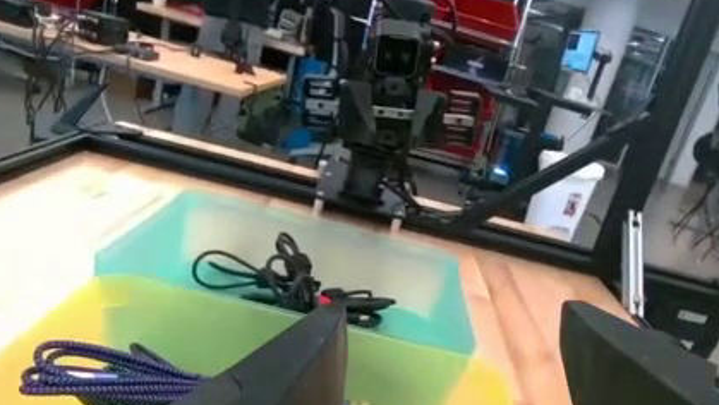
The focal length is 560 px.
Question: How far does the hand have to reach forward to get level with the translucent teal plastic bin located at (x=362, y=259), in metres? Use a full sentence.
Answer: The axial distance from the jaws to the translucent teal plastic bin located at (x=362, y=259) is 0.396 m.

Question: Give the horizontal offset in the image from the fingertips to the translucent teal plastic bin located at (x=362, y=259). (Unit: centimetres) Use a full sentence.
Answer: To line the gripper up with the translucent teal plastic bin located at (x=362, y=259), it needs to move 5.5 cm to the left.

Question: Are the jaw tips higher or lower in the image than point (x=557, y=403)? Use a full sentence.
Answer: In the image, the jaw tips appear higher than point (x=557, y=403).

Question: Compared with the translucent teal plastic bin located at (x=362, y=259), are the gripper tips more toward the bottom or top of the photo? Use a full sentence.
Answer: The gripper tips are nearer the bottom of the photo than the translucent teal plastic bin located at (x=362, y=259).

